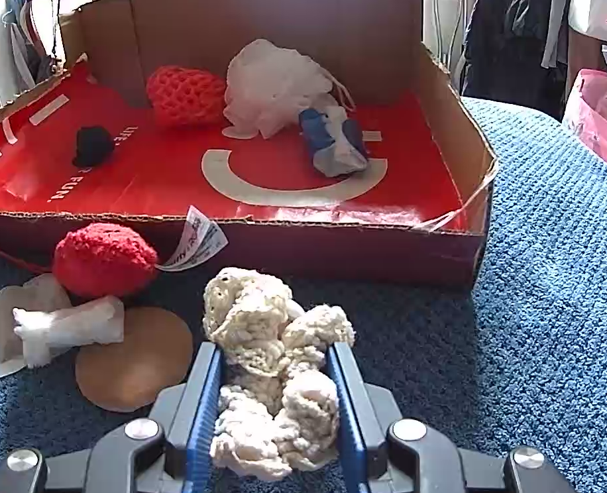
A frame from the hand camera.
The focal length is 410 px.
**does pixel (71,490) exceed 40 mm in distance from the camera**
Yes

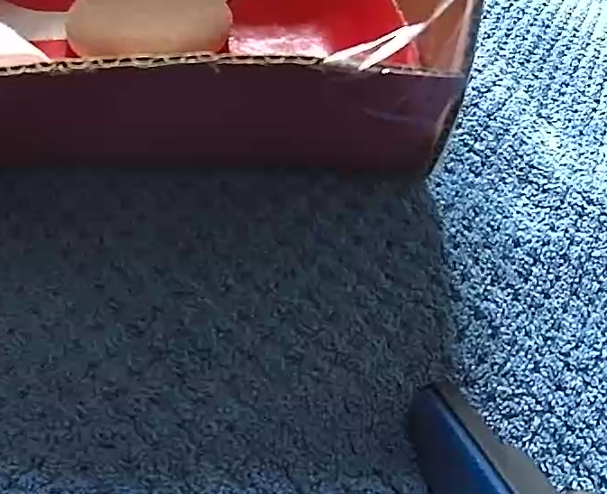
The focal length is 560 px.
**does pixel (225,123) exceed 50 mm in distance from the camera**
Yes

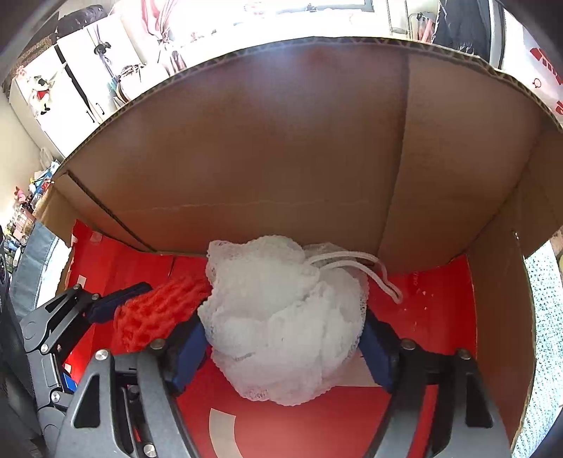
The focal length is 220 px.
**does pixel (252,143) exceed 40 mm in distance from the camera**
Yes

